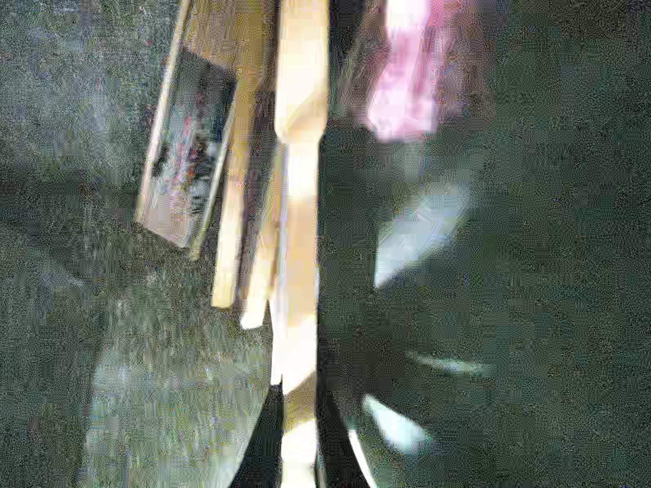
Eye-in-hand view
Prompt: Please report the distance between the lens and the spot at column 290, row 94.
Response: 65mm.

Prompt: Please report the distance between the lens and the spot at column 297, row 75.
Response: 65mm.

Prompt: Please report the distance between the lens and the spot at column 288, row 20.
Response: 65mm.

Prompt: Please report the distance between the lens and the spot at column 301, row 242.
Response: 68mm.

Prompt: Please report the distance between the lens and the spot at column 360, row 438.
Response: 96mm.

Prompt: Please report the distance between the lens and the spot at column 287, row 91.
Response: 65mm.

